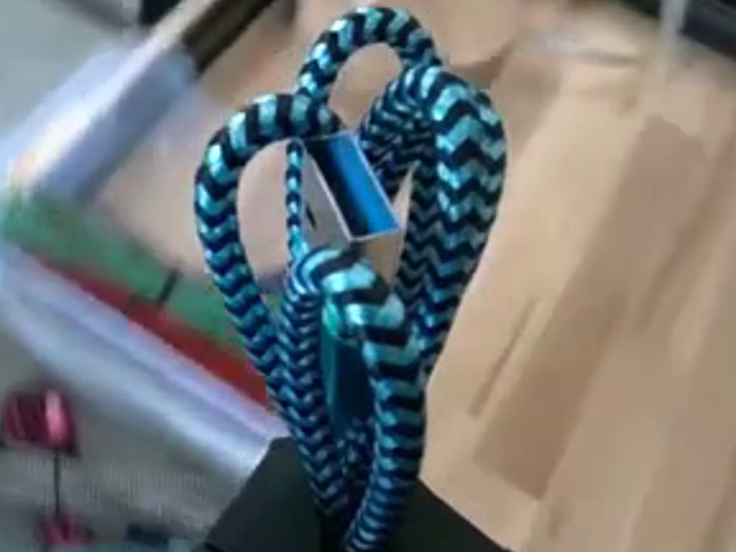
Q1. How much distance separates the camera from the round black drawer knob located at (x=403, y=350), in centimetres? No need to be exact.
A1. Not in this picture

Q2. Find the blue plug. Give the pixel, then the depth in centimetres.
A2. (x=353, y=187), 8 centimetres

